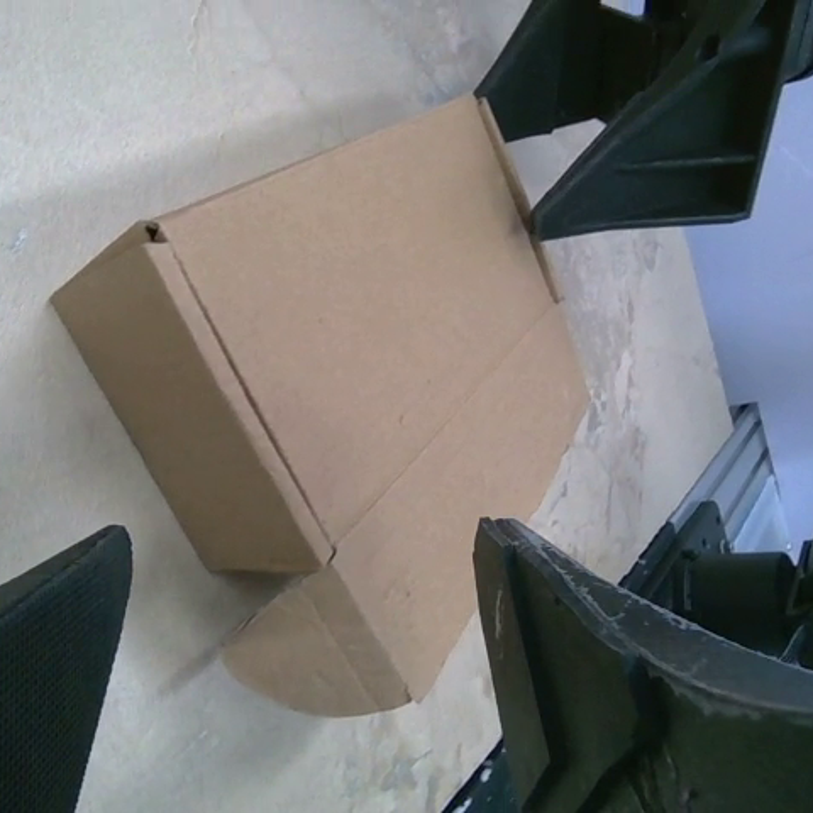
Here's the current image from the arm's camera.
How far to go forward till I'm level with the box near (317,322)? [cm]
That'd be 6.9 centimetres.
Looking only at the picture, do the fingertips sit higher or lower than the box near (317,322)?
The fingertips are lower in the picture.
